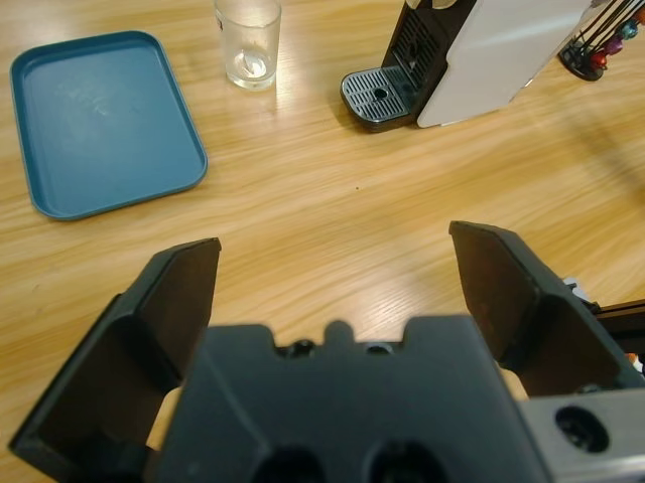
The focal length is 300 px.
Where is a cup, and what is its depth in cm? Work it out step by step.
Location: (249, 42)
Endpoints: (223, 45), (278, 45)
Size in the image = 278 - 223 = 55 px
Actual size ~ 6.4 cm
Distance from the camera = focal length * actual size / size in the image = 300 * 6.4 / 55 = 34.9 cm
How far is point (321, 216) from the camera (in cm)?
35.8
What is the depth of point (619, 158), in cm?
50.4
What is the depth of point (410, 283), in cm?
35.2
